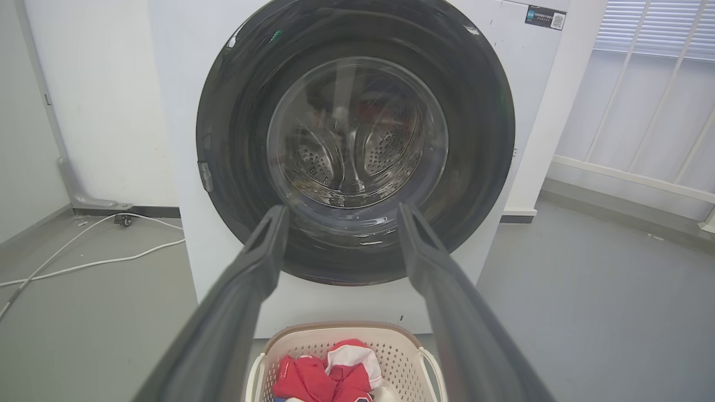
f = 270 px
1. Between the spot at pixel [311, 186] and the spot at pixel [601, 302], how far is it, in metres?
1.019 metres
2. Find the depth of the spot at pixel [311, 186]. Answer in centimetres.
52.6 centimetres
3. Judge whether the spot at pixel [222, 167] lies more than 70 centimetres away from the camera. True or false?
false
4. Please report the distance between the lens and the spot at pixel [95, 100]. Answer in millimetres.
872 millimetres
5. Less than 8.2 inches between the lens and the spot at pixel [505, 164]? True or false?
false
